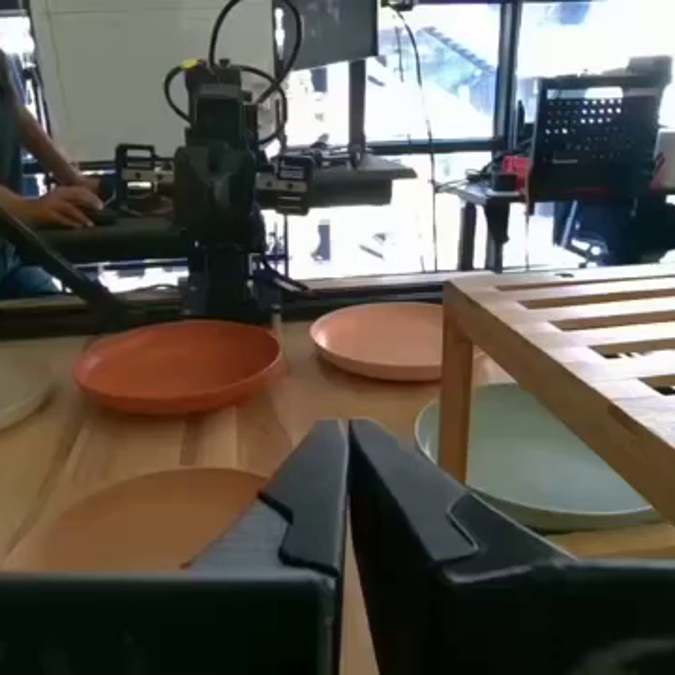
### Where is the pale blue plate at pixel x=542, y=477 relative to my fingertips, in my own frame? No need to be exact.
0.17 m right, 0.18 m down, 0.27 m forward

